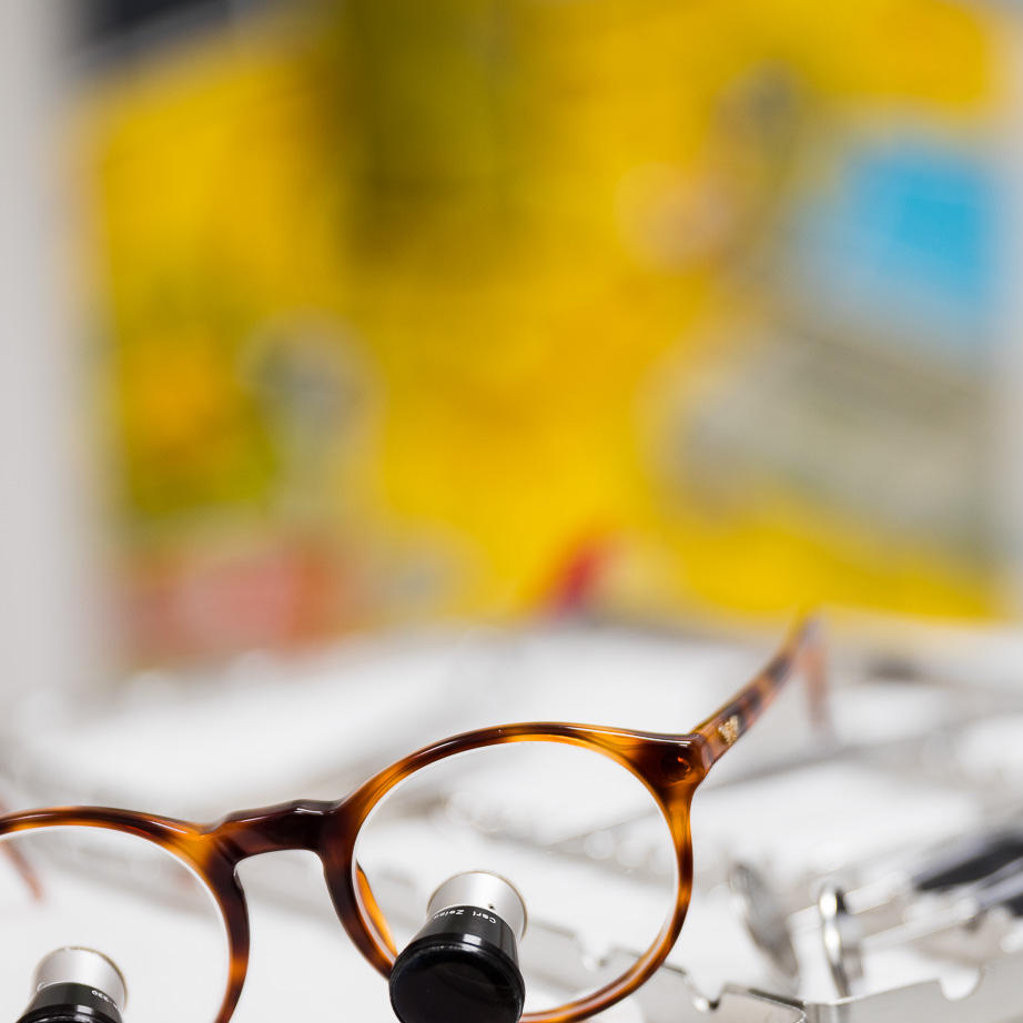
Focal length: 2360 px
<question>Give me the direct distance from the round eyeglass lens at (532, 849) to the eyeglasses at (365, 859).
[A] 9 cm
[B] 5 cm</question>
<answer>B</answer>
